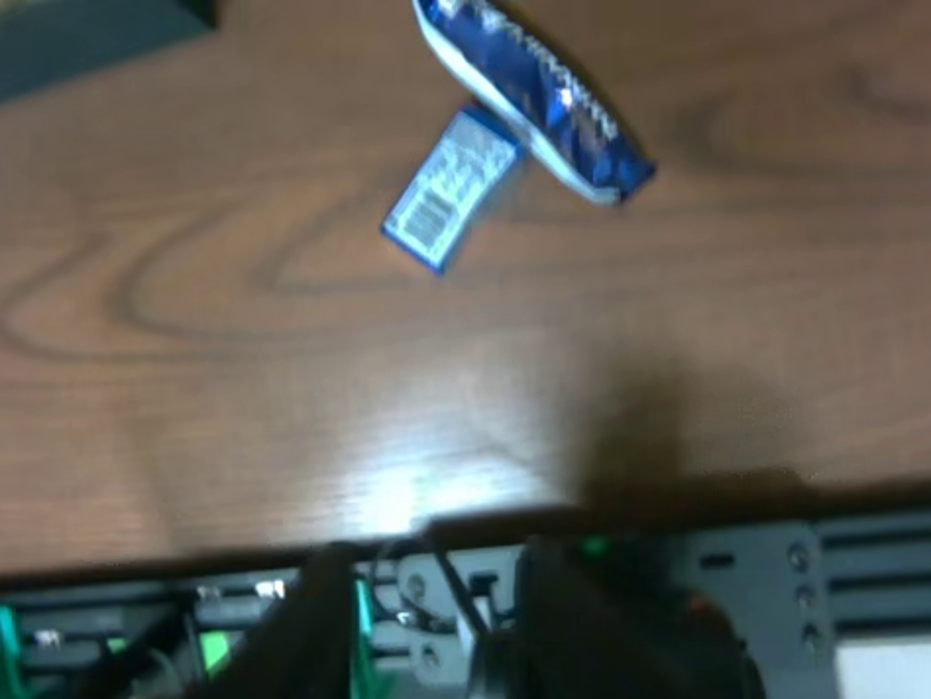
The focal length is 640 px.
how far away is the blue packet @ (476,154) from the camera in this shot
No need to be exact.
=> Close to 31 centimetres.
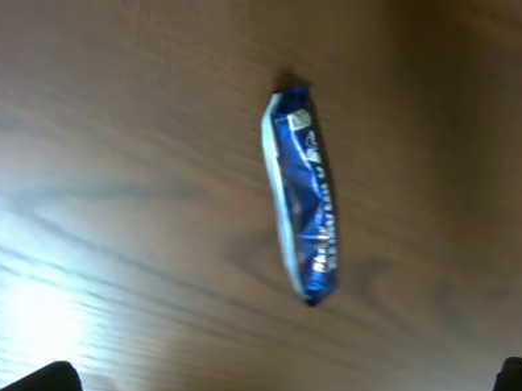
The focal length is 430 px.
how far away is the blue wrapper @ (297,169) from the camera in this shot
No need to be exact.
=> Close to 27 centimetres.
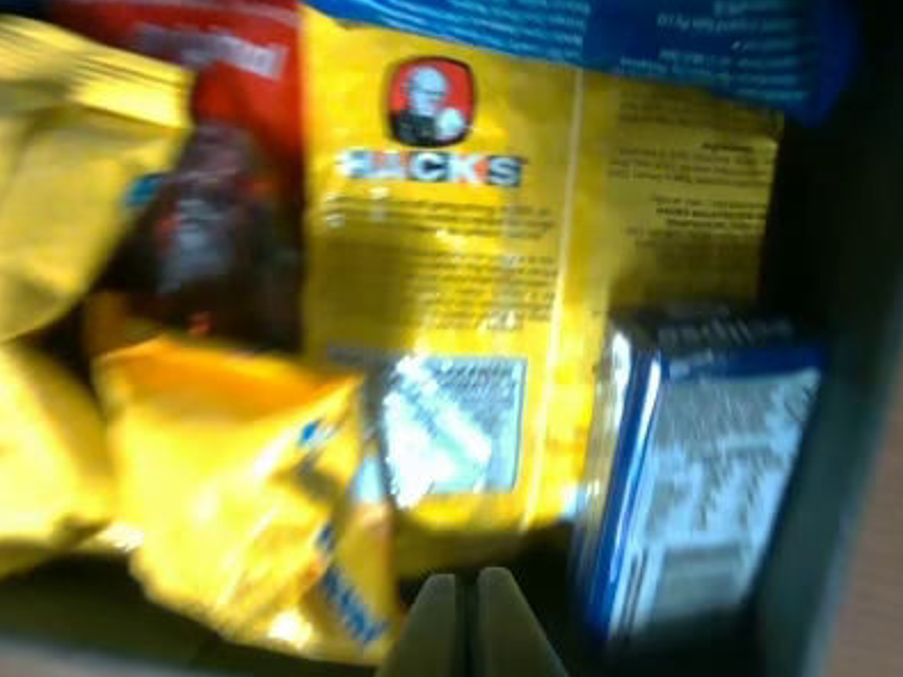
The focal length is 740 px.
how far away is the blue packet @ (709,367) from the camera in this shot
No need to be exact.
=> Close to 14 centimetres.
